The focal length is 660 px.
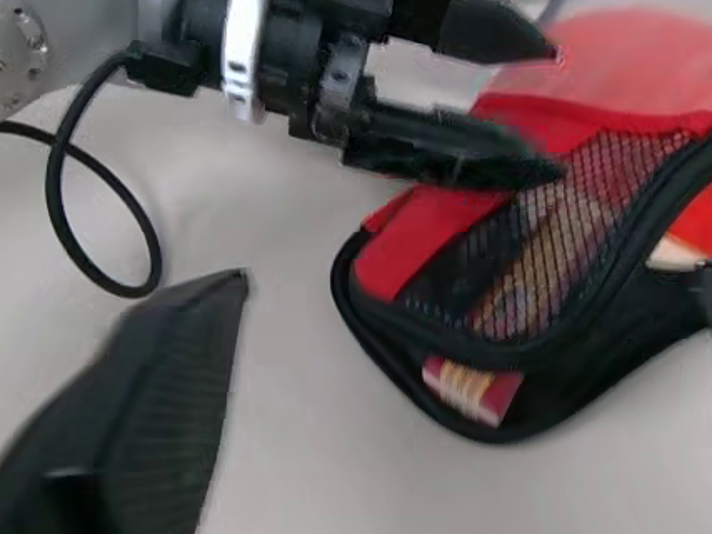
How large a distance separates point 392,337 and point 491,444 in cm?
5.3

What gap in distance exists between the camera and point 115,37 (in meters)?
0.24

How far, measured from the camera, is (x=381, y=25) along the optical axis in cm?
23.1

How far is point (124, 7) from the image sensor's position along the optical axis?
0.762 feet

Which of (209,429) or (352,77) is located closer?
(209,429)

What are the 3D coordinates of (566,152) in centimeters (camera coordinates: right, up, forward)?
(8.4, 4.6, 25.8)

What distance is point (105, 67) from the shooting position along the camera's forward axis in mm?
242

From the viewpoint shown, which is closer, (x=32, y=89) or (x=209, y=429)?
(x=209, y=429)

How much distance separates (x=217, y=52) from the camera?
242 mm

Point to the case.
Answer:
(614, 251)

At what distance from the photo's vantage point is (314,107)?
23.8cm

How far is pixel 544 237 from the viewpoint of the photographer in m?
0.25

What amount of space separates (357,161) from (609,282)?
10.1 cm

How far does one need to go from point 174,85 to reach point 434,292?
0.406 feet

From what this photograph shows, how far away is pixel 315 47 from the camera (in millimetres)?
227

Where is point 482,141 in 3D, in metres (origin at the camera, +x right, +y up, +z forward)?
(0.047, 0.046, 0.238)

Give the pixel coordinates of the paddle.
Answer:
(681, 82)
